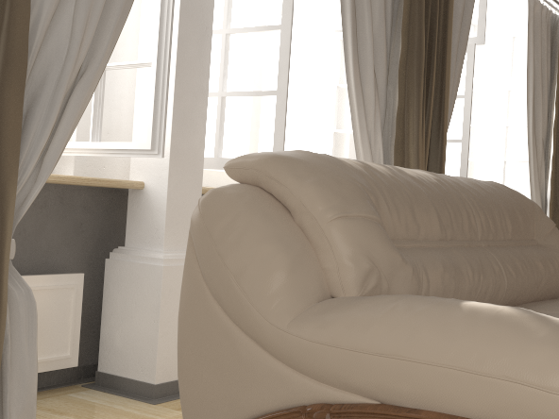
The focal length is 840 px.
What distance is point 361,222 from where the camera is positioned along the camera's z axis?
2.04m

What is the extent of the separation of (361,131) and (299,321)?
73.6 inches

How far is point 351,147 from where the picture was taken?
500cm

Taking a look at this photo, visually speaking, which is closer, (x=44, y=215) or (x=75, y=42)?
(x=75, y=42)

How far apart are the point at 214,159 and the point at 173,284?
0.67 metres

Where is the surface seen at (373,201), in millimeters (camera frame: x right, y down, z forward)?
(246, -21, 2189)

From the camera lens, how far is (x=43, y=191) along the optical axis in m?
3.14

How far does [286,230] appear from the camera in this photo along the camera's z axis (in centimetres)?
203

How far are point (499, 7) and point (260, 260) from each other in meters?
4.73

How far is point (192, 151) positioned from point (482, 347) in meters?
1.84

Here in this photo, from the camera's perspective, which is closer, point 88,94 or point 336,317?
point 336,317

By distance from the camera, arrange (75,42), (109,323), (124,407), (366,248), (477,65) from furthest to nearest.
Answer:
(477,65), (109,323), (124,407), (75,42), (366,248)

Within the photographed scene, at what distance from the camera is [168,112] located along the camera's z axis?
3.16m

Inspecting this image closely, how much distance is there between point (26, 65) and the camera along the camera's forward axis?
2.07 metres

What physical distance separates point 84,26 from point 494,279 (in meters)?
1.43

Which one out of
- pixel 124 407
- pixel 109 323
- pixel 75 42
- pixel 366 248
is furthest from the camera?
pixel 109 323

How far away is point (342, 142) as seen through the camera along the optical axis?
5001 millimetres

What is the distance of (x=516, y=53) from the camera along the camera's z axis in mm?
6553

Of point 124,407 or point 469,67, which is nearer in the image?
point 124,407

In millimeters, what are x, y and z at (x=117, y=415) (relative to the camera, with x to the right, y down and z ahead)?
(-546, 696, 2860)

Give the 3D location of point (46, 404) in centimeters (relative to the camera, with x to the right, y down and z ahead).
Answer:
(-81, 68, 295)

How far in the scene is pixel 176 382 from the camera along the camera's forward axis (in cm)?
318

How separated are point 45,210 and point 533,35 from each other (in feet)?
12.0
